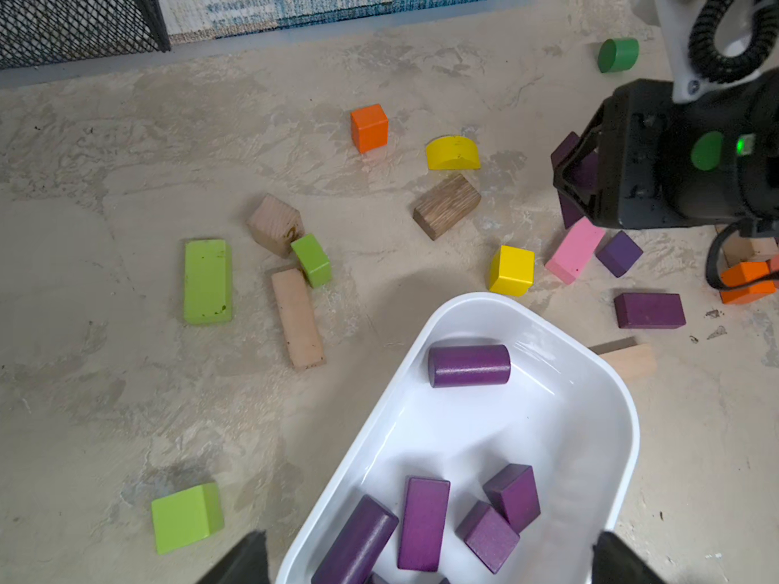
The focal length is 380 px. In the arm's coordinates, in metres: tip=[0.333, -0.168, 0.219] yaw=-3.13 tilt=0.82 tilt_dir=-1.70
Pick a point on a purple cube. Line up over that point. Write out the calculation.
Purple cube: at (425, 492)
Going straight down, the gripper lands at: (391, 499)
Error right in the image ≈ 0.022 m
Error up in the image ≈ 0.006 m
Image right, in the arm's axes = (cos(yaw), sin(yaw)) = (cos(-3.13), sin(-3.13)) = (-1.000, -0.012)
Image up, in the arm's axes = (-sin(yaw), cos(yaw)) = (0.012, -1.000)
Move = error right × image right + error up × image up = 0.022 × (-1.000, -0.012) + 0.006 × (0.012, -1.000) = (-0.022, -0.006) m
New position = tip + move = (0.333, -0.168) + (-0.022, -0.006) = (0.311, -0.174) m
Distance to move = √((-0.022)² + (-0.006)²) = 0.023 m
Lined up before the move (within 0.02 m)? 0.023 ≥ 0.02, so no
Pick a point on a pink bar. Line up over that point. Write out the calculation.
Pink bar: at (574, 254)
Going straight down, the gripper lands at: (391, 499)
Error right in the image ≈ 0.157 m
Error up in the image ≈ 0.191 m
Image right, in the arm's axes = (cos(yaw), sin(yaw)) = (cos(-3.13), sin(-3.13)) = (-1.000, -0.012)
Image up, in the arm's axes = (-sin(yaw), cos(yaw)) = (0.012, -1.000)
Move = error right × image right + error up × image up = 0.157 × (-1.000, -0.012) + 0.191 × (0.012, -1.000) = (-0.155, -0.193) m
New position = tip + move = (0.333, -0.168) + (-0.155, -0.193) = (0.178, -0.361) m
Distance to move = √((-0.155)² + (-0.193)²) = 0.248 m
Lined up before the move (within 0.02 m)? 0.248 ≥ 0.02, so no
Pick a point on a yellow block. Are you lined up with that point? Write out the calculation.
Yellow block: at (513, 262)
Going straight down, the gripper lands at: (391, 499)
Error right in the image ≈ 0.093 m
Error up in the image ≈ 0.170 m
Image right, in the arm's axes = (cos(yaw), sin(yaw)) = (cos(-3.13), sin(-3.13)) = (-1.000, -0.012)
Image up, in the arm's axes = (-sin(yaw), cos(yaw)) = (0.012, -1.000)
Move = error right × image right + error up × image up = 0.093 × (-1.000, -0.012) + 0.170 × (0.012, -1.000) = (-0.091, -0.171) m
New position = tip + move = (0.333, -0.168) + (-0.091, -0.171) = (0.242, -0.339) m
Distance to move = √((-0.091)² + (-0.171)²) = 0.194 m
Lined up (within 0.02 m)? 0.194 ≥ 0.02, so no
